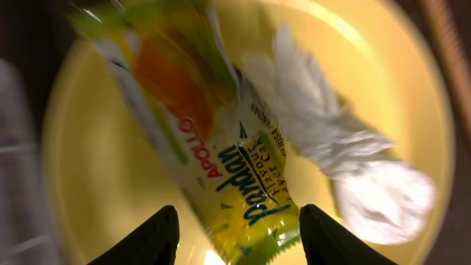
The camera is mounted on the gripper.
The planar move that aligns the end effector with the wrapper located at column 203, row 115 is 1.4 centimetres left and 3.2 centimetres up.
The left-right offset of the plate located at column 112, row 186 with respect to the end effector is 5.7 centimetres left.
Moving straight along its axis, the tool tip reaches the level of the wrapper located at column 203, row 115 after 3.1 centimetres.
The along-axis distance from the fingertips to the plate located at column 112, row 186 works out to 1.7 centimetres.
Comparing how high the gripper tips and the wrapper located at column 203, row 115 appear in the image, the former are lower.
